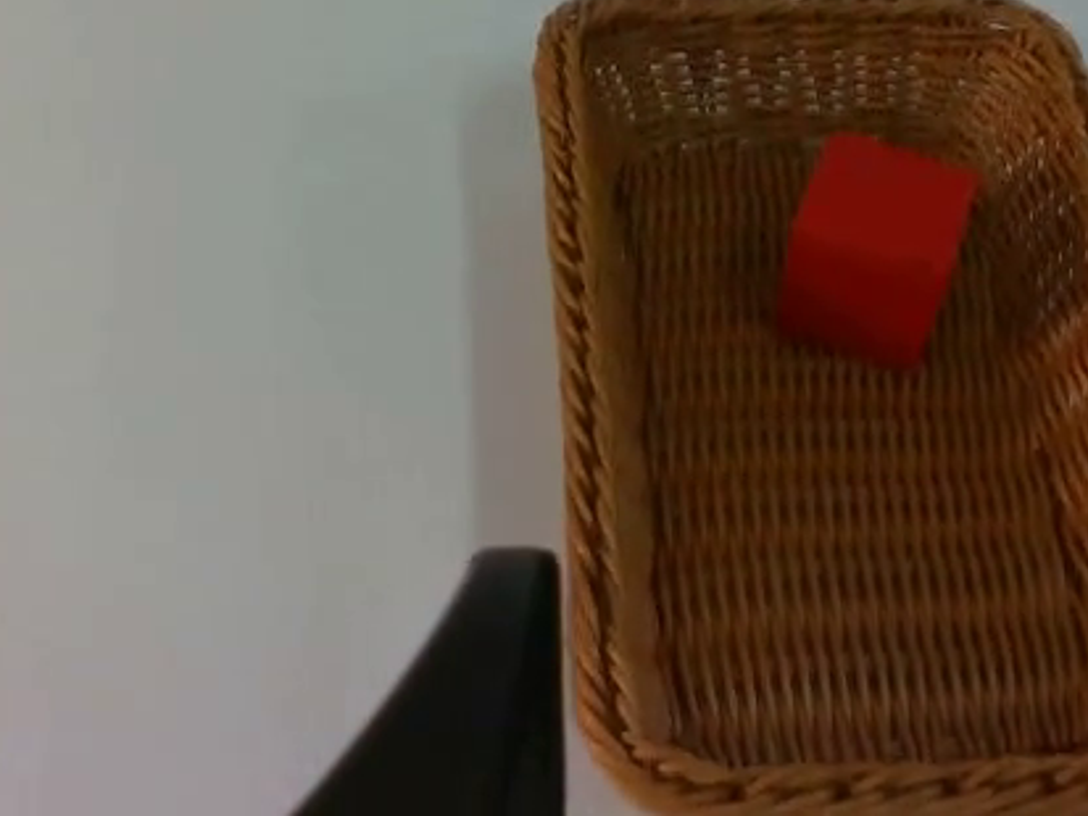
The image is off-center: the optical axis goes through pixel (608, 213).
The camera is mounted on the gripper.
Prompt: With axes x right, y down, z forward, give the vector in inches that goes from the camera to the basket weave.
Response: (4.2, 4.2, 18.7)

